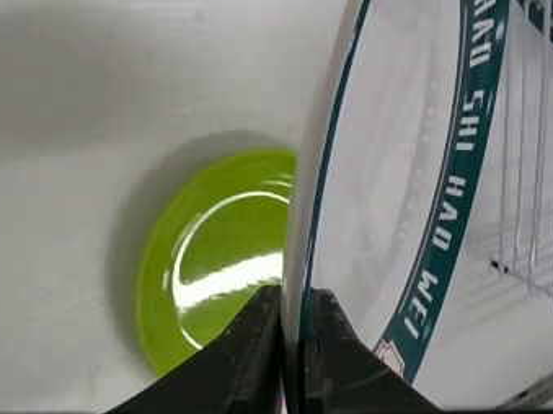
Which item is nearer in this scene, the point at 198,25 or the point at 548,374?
the point at 198,25

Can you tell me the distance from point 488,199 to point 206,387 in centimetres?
43.8

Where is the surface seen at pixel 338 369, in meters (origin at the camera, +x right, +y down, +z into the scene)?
(0.009, 0.024, 0.092)

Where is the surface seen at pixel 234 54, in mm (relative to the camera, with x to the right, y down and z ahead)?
(-22, -79, 339)

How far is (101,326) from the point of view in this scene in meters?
0.326

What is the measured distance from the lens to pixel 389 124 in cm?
19.3

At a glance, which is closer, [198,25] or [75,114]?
[75,114]

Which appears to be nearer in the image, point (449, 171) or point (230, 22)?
point (449, 171)

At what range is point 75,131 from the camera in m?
0.299

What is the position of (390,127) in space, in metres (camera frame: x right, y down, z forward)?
(0.035, -0.024, 0.194)

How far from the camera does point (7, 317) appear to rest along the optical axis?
0.978 feet

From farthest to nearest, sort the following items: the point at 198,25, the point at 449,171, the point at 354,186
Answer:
the point at 198,25
the point at 449,171
the point at 354,186

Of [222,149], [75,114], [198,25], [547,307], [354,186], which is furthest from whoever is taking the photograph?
[547,307]

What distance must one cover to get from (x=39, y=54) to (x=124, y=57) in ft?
0.128

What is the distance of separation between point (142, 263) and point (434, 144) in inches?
6.58

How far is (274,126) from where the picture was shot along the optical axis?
1.187 ft

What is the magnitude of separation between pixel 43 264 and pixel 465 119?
200 millimetres

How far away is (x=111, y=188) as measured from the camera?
31.5cm

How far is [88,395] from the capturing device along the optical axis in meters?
0.328

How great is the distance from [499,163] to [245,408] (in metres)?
0.449

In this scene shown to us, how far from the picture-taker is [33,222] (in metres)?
0.297

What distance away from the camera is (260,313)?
0.397ft

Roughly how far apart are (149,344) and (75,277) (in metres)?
0.052
